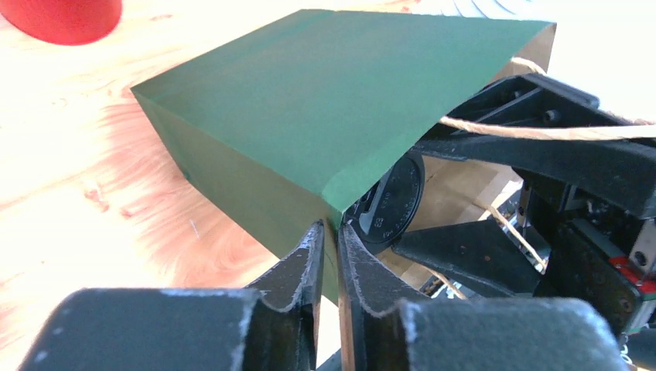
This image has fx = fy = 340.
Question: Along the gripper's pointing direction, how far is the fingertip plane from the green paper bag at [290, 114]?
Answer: 7.2 centimetres

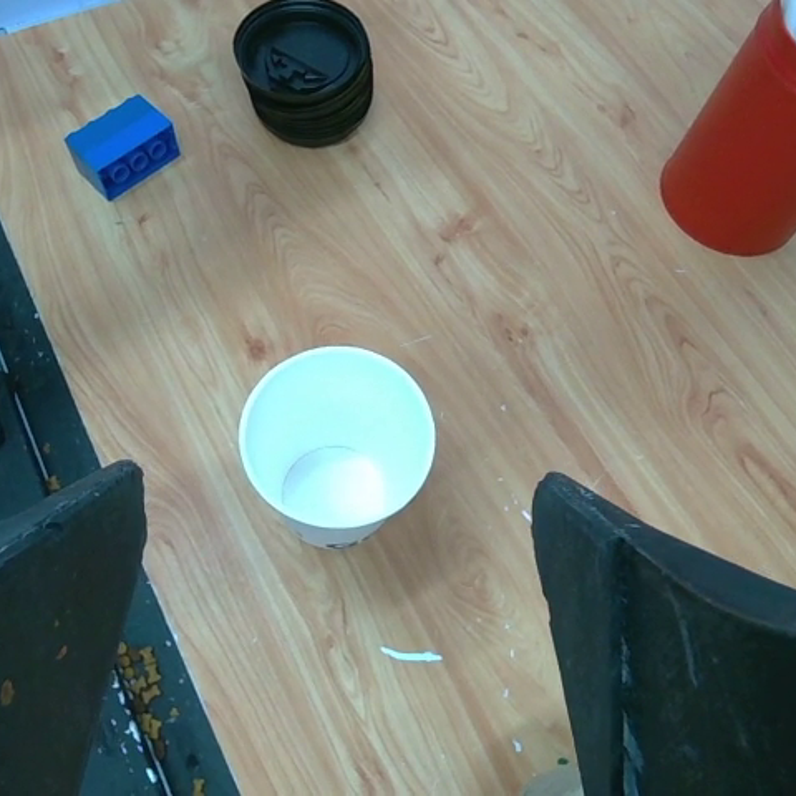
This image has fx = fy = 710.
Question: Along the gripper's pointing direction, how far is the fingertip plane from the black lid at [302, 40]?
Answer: 43.4 centimetres

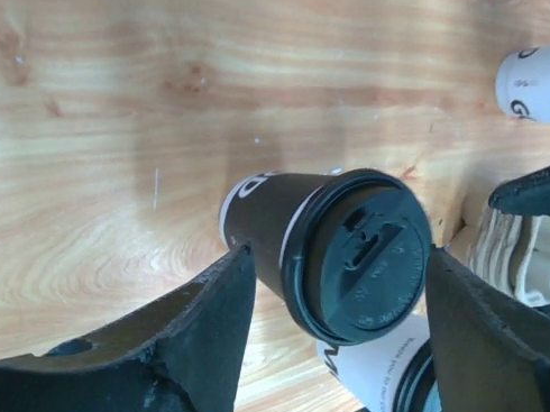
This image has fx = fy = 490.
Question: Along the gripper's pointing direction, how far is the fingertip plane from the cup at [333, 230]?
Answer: 4.4 centimetres

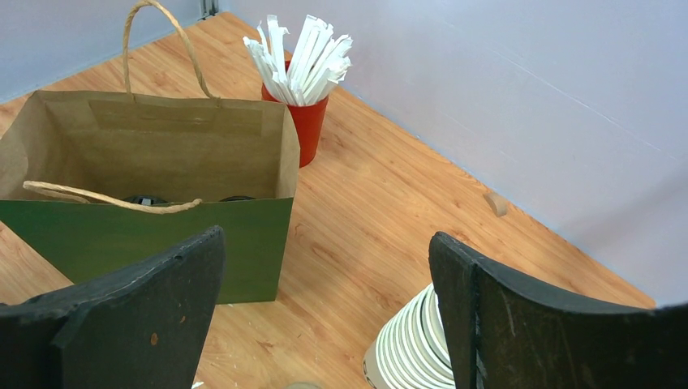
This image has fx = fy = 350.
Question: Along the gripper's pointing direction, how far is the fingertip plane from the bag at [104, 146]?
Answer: 17.5 centimetres

